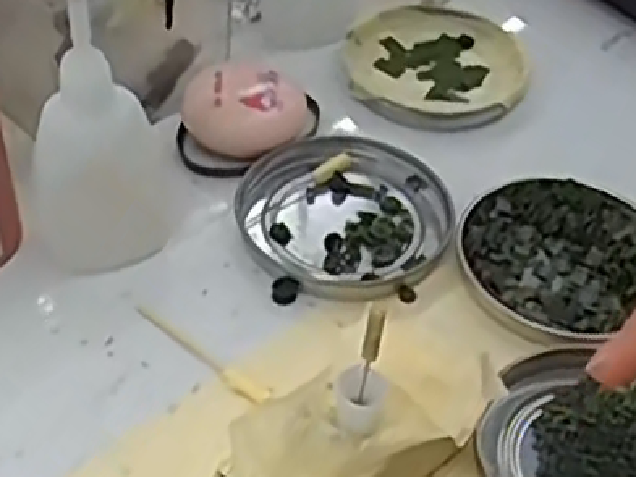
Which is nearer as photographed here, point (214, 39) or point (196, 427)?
point (196, 427)

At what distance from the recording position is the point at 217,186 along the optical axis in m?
0.392

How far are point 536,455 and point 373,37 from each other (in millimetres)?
225

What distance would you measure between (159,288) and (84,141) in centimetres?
6.1

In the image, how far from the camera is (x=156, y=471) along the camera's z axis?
11.86 inches

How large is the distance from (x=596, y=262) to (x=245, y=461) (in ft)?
0.556

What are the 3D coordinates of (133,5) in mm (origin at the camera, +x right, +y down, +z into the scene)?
(-67, -85, 371)

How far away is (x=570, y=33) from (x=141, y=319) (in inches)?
10.62

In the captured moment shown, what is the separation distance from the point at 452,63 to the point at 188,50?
0.123m

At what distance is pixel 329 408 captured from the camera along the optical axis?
0.926 ft

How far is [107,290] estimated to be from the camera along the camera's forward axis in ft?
1.153

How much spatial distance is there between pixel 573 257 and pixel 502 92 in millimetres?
99

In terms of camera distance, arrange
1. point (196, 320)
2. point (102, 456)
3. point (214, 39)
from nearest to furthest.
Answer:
1. point (102, 456)
2. point (196, 320)
3. point (214, 39)

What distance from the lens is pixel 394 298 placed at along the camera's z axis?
35.7cm

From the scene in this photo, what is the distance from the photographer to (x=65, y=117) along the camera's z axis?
1.046 ft

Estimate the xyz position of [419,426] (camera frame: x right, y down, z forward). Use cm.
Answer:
(2.8, 5.2, 28.1)

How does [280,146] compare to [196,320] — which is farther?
[280,146]

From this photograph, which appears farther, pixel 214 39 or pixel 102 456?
pixel 214 39

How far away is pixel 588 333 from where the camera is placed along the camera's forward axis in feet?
1.119

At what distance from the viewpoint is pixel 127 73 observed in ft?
1.353

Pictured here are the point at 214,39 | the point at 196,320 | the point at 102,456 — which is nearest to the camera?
the point at 102,456

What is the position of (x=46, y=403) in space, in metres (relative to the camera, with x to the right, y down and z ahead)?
(-0.086, 0.052, 0.318)

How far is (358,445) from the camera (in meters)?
0.273
